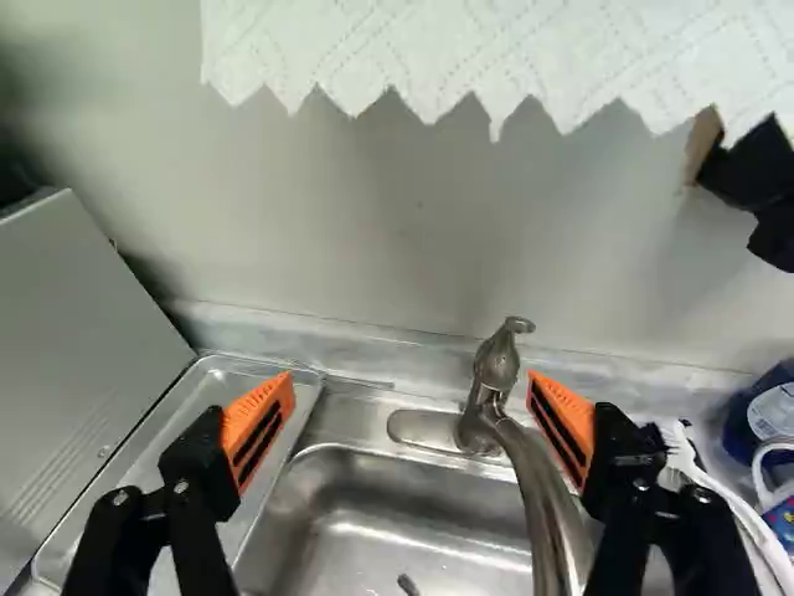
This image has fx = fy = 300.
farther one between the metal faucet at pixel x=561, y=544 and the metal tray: metal tray
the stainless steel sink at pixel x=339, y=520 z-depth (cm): 51
